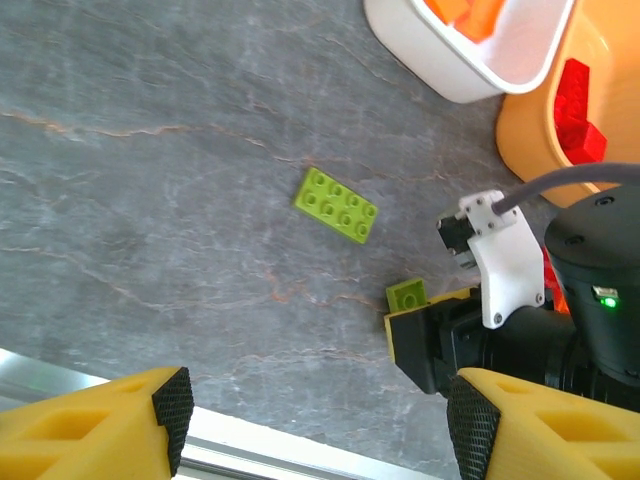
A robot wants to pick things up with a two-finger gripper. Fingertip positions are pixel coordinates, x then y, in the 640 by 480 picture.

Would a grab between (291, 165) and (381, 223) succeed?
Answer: Yes

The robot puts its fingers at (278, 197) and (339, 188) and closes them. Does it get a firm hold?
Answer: No

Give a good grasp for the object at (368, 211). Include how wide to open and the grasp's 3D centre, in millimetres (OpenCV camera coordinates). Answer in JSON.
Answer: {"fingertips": [[320, 239], [347, 177]], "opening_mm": 54, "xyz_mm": [14, -25, 298]}

